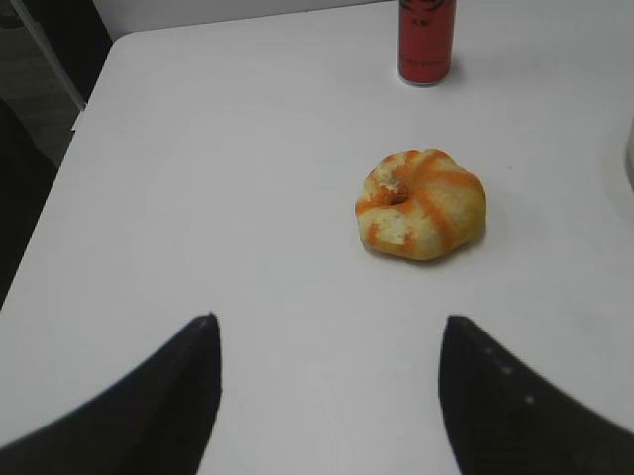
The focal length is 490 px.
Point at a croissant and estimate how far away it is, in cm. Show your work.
Position in the image: (422, 205)
Endpoints: (354, 209), (485, 202)
Size in the image = sqrt((485 - 354)^2 + (209 - 202)^2) = 131 px
Real size: about 9.2 cm
Distance from the camera = focal length * real size / size in the image = 490 * 9.2 / 131 = 34.4 cm
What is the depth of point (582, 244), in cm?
36.2
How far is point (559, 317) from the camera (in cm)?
32.9
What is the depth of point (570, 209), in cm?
38.3
